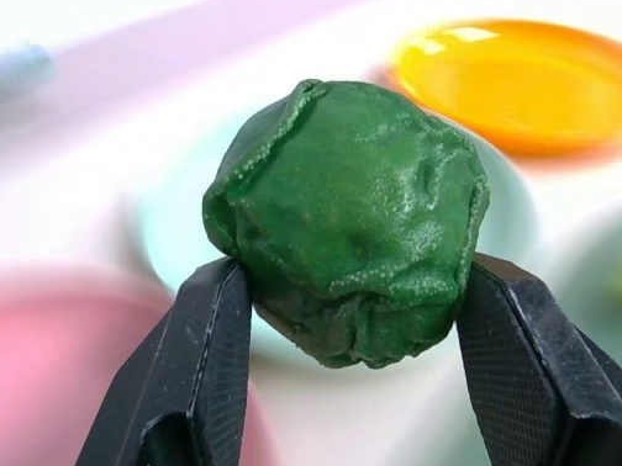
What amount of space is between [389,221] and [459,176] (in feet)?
0.064

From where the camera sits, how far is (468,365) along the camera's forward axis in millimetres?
92

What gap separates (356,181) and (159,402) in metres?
0.046

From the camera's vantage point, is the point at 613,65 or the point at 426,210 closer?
the point at 426,210

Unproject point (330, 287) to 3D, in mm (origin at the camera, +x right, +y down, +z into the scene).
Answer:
(3, 9, 82)

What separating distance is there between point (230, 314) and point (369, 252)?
0.025 meters

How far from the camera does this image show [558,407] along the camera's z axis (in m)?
0.063

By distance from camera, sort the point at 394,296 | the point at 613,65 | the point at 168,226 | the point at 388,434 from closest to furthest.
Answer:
the point at 394,296, the point at 388,434, the point at 168,226, the point at 613,65

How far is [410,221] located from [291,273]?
0.87 inches

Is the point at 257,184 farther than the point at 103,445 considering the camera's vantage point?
Yes

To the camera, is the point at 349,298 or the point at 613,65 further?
the point at 613,65

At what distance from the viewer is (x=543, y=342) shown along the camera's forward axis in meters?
0.069

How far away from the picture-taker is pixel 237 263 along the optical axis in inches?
3.64

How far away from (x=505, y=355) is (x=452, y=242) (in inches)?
0.84

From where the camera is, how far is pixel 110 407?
0.064 meters

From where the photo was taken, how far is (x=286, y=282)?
0.285 ft

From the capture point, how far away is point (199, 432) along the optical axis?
63mm

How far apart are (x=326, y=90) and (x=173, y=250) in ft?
0.512

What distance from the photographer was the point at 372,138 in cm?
8.8

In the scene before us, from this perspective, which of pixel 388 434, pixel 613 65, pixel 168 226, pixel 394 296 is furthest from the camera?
pixel 613 65

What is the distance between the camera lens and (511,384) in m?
0.073

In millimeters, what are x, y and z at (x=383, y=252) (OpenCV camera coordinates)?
(12, 3, 81)

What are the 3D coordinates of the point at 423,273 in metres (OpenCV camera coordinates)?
(0.019, 0.007, 0.083)
